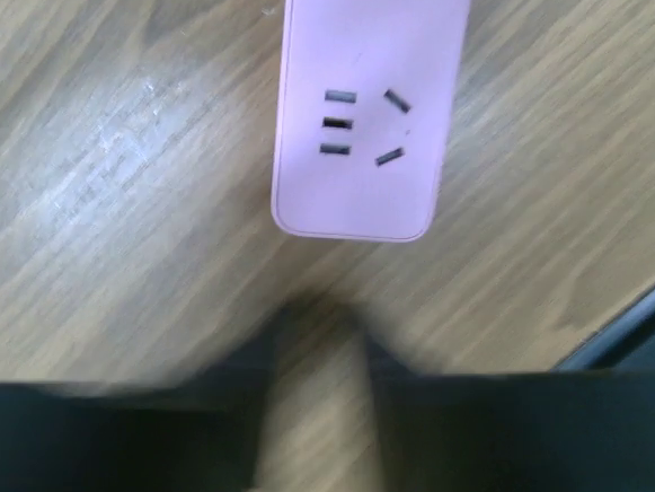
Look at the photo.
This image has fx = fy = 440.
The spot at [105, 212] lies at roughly 131 millimetres from the camera.
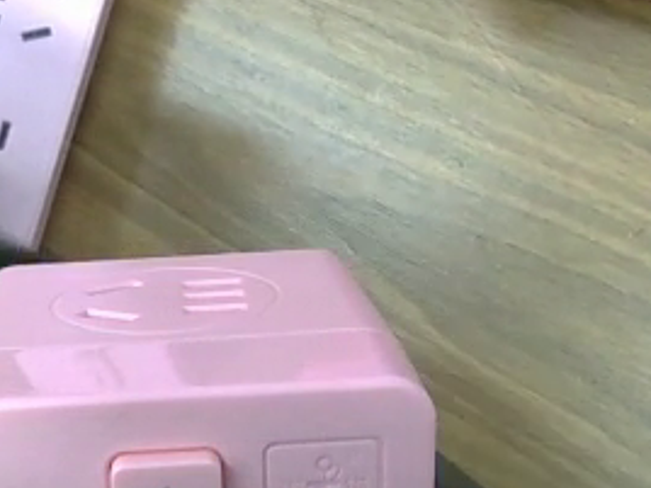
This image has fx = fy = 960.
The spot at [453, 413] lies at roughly 244 millimetres from the camera.
